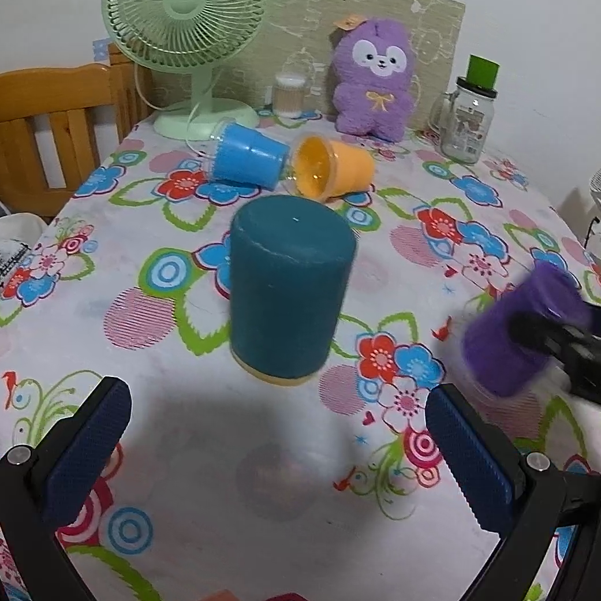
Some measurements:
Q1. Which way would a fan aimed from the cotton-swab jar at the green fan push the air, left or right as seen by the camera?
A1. Left

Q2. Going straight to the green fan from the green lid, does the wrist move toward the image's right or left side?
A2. Left

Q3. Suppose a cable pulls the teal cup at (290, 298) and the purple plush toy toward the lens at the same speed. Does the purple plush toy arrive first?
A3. No

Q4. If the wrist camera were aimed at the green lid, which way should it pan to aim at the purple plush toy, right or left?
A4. Left

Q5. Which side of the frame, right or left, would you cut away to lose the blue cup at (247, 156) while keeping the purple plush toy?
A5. Left

